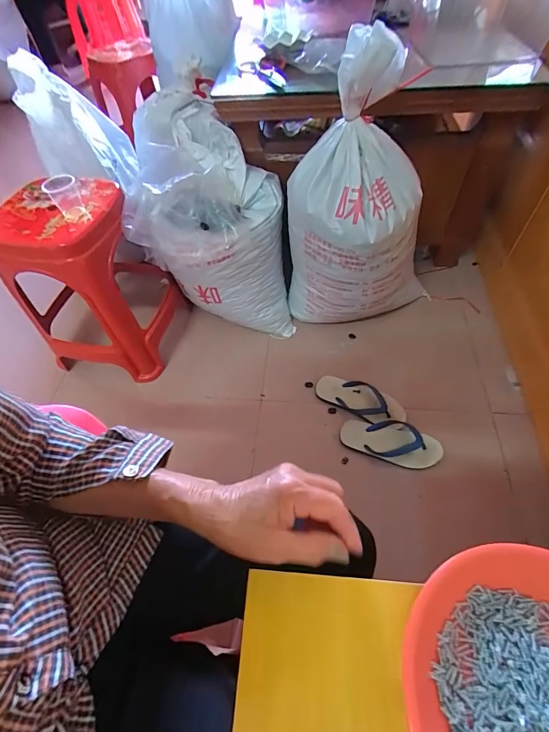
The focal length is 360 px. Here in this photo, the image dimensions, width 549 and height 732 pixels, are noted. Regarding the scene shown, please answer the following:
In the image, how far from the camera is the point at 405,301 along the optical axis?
106.6cm

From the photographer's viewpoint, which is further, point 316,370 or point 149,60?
point 149,60

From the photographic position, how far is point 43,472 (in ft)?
1.057

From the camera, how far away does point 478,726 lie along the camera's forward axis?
0.811ft

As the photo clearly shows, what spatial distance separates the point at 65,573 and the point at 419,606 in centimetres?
30.6

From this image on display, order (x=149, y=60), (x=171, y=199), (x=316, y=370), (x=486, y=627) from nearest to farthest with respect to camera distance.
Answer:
(x=486, y=627) → (x=171, y=199) → (x=316, y=370) → (x=149, y=60)

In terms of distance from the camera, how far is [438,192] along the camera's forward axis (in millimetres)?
1035

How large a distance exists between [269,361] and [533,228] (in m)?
0.794

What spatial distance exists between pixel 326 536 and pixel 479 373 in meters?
0.890

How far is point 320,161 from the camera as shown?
0.785 m

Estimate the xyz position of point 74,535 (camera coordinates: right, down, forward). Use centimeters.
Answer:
(-20.1, 17.0, 36.1)

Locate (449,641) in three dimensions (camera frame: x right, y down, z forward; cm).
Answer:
(13.5, 21.2, 27.6)

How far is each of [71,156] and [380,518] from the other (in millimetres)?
1181

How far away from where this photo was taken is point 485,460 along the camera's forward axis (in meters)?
0.850

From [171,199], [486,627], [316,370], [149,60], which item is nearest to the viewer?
[486,627]

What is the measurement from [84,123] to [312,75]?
65.7 cm

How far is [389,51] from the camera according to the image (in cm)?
63.7

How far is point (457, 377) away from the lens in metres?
1.032

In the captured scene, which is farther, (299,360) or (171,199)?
(299,360)

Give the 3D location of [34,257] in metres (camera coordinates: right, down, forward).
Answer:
(-0.498, -0.226, 0.743)

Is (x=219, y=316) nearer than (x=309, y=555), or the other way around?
(x=309, y=555)

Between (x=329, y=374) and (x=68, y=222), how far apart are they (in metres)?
0.722

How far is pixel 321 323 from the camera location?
110.4 cm
